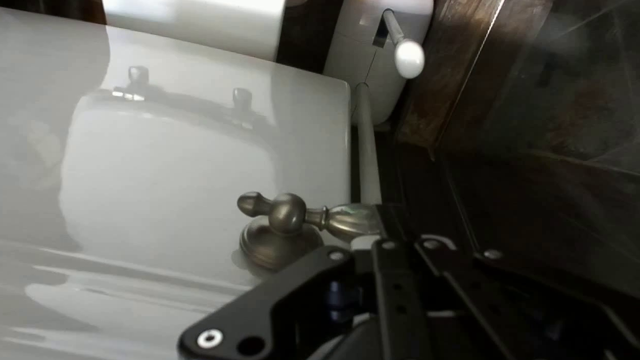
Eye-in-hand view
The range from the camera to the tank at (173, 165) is 24.3 cm.
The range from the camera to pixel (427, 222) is 53.1 cm.
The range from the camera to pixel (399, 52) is 41.0 cm.
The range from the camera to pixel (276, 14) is 44.2 cm.
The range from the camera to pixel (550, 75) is 74.0 cm.
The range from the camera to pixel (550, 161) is 84.7 cm.
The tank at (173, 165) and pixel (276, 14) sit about 27.6 cm from each other.
